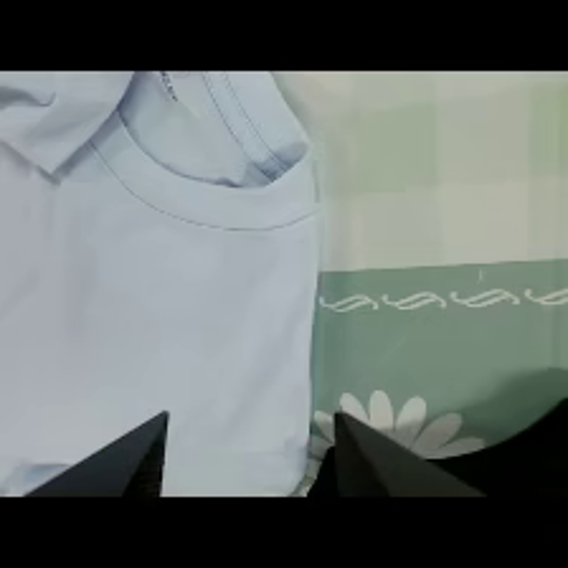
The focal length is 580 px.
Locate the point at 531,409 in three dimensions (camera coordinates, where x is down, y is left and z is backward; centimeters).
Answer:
(5.1, -15.5, -31.7)

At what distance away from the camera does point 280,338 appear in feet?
1.160

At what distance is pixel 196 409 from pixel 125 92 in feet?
0.667

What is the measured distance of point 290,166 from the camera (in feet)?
1.027

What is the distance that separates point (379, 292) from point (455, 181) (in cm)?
7.0

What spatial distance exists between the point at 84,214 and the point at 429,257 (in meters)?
0.208

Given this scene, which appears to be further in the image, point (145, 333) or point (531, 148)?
point (145, 333)

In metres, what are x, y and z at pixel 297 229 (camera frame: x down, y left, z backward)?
(-0.049, -0.029, -0.325)

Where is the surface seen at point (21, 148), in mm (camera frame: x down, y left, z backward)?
(-103, 138, -358)

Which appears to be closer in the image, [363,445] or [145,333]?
[363,445]

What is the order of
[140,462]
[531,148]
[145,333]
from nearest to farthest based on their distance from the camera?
1. [140,462]
2. [531,148]
3. [145,333]

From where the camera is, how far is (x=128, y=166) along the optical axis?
34.2 cm

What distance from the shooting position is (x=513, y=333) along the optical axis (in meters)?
0.308

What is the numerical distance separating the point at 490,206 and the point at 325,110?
0.096 m

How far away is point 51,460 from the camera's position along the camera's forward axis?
1.503 feet

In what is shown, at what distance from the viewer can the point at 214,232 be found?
341mm

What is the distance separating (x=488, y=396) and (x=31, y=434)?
332mm

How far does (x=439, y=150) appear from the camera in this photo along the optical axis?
28.8cm

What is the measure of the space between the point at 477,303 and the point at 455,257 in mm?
28

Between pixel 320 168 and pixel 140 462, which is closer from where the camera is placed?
pixel 140 462

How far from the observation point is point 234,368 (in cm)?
37.2

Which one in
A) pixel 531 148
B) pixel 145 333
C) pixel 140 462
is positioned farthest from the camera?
pixel 145 333

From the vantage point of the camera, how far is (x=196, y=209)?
339 mm
